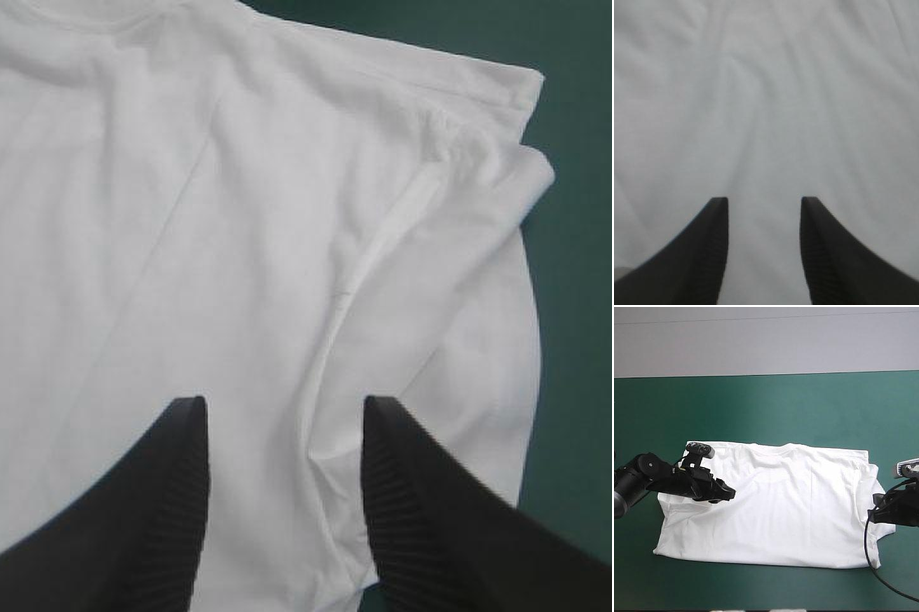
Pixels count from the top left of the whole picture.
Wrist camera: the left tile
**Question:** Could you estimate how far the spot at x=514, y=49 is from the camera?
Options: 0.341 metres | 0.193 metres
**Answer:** 0.341 metres

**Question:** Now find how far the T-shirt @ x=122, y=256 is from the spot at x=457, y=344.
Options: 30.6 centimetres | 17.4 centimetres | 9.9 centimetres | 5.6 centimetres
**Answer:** 17.4 centimetres

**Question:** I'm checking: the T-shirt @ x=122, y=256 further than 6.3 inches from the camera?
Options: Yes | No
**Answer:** Yes

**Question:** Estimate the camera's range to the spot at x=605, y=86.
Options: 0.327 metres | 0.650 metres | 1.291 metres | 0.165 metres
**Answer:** 0.327 metres

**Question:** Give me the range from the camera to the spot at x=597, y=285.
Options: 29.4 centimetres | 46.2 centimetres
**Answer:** 29.4 centimetres

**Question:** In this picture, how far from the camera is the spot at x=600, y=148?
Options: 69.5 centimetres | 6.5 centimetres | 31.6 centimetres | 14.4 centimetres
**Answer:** 31.6 centimetres

